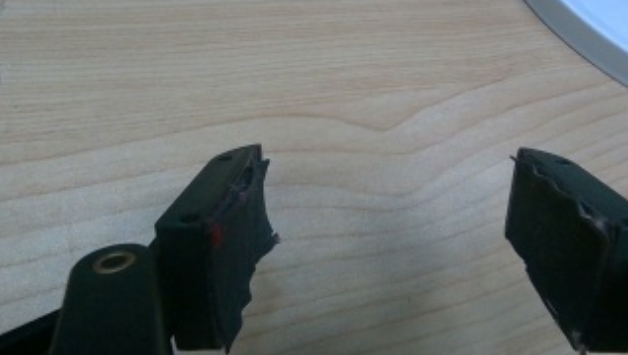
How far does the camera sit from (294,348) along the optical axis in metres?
0.107

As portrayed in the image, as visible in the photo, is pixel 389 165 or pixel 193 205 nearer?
pixel 193 205

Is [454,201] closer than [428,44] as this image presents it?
Yes

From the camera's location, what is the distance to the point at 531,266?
0.087 metres

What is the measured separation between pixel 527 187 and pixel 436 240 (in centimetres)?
4.3

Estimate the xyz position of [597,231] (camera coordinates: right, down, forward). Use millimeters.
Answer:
(46, 9, 67)

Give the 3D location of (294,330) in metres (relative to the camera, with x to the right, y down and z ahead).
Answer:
(-0.005, 0.038, 0.109)

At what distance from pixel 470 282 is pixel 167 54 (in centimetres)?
12.3

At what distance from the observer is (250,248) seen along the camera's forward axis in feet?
0.278

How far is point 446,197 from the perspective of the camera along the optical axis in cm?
13.2

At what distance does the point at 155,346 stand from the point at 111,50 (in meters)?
0.126

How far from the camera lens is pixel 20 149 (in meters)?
0.127

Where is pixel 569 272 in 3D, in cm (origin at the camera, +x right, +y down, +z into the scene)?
(4.6, 1.7, 7.5)

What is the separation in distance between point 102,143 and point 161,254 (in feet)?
0.248

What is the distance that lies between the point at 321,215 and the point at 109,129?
0.069 metres

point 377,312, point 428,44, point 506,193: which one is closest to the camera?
point 377,312

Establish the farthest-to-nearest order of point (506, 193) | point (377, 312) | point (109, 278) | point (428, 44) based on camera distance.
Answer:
point (428, 44)
point (506, 193)
point (377, 312)
point (109, 278)

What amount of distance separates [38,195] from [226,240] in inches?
2.99

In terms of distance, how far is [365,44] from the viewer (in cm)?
16.3

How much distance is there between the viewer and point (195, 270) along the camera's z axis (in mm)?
69

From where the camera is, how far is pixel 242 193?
0.080 metres

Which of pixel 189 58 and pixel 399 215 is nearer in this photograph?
pixel 399 215

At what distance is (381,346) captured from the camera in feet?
0.356
